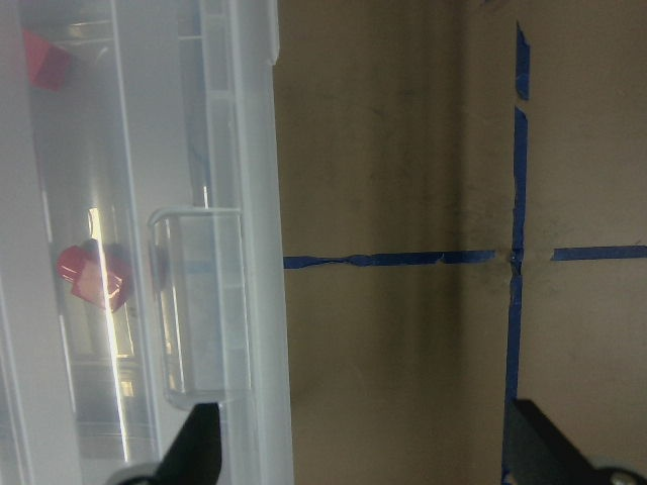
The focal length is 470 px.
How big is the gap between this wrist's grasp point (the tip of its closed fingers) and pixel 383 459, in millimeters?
278

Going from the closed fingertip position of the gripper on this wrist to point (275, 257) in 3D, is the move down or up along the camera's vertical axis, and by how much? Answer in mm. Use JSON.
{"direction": "up", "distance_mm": 52}

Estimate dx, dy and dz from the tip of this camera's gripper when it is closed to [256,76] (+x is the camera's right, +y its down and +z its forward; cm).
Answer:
(-4.0, -12.4, 2.4)

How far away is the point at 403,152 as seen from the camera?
35.6cm

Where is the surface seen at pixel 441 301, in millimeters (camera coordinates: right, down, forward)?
(90, 50, 377)

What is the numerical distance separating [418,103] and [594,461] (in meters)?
0.340

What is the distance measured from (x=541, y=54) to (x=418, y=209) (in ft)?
0.473

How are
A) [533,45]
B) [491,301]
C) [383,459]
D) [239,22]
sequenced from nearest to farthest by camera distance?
[239,22] → [533,45] → [491,301] → [383,459]

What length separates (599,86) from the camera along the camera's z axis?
346 millimetres

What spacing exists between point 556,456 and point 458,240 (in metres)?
0.264

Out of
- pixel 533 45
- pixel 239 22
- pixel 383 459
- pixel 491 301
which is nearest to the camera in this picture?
pixel 239 22

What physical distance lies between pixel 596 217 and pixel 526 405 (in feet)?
0.915

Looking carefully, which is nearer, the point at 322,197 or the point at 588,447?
the point at 322,197

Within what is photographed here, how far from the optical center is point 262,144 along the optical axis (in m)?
0.189

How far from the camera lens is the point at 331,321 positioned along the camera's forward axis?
38.1 centimetres

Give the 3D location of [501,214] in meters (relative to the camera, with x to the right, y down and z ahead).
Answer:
(0.134, -0.019, 0.364)

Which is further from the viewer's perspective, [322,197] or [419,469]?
[419,469]

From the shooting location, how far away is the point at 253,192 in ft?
0.623

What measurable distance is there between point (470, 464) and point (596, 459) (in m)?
0.109

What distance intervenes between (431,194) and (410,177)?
0.068ft

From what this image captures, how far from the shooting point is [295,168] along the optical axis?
359mm

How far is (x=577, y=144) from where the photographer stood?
1.160 feet

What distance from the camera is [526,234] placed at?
0.366 metres

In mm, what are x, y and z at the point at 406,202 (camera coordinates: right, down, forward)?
(60, -29, 363)

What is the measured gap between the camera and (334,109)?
0.351 metres

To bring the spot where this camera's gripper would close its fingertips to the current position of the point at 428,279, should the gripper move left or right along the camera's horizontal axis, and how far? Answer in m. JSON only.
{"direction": "right", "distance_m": 0.068}

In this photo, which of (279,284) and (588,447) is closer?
(279,284)
